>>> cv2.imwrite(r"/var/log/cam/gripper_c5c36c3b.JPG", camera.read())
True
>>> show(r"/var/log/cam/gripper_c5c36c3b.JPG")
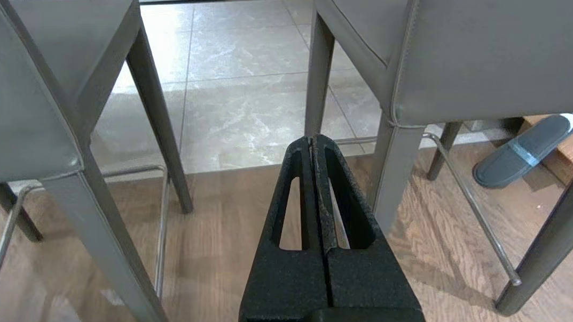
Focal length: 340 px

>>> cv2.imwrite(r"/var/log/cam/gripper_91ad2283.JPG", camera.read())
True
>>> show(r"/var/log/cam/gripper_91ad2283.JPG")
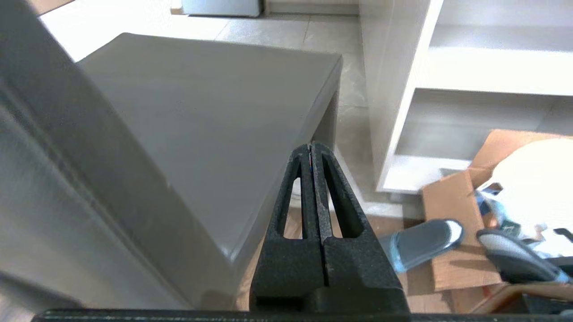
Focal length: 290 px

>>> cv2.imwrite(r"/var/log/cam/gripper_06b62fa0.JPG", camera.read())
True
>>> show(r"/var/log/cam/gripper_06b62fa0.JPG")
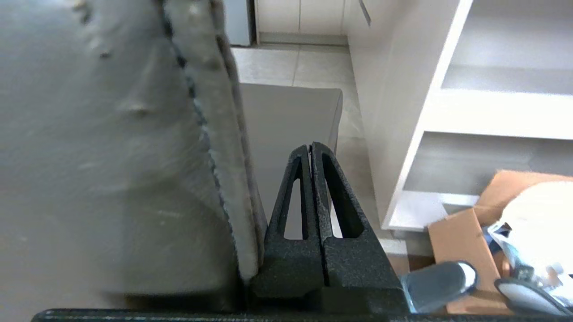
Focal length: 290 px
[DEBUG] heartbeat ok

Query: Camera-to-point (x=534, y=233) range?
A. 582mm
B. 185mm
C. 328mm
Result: A.
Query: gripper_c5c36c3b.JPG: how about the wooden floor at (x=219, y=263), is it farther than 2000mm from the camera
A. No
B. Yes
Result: A.
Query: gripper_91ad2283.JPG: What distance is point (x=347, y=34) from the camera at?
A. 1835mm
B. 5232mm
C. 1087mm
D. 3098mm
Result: A.
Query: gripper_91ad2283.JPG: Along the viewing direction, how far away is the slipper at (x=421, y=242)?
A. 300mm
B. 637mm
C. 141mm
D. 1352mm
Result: B.
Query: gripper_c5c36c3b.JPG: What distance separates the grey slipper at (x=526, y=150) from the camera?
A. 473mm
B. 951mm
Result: B.
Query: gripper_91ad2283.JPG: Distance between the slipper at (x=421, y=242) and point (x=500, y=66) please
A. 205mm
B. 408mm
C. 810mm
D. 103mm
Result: B.
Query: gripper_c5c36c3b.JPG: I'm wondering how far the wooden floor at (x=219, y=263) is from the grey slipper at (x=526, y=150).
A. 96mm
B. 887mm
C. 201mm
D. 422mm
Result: B.
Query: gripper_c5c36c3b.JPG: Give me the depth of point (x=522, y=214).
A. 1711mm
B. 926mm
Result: B.
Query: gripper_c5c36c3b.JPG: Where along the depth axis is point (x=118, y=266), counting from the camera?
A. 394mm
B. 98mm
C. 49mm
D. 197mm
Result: A.
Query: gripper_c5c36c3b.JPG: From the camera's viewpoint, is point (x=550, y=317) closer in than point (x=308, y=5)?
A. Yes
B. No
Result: A.
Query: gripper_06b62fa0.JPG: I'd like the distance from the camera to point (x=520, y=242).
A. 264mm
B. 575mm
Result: B.
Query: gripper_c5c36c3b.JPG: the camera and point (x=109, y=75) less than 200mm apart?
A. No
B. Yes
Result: A.
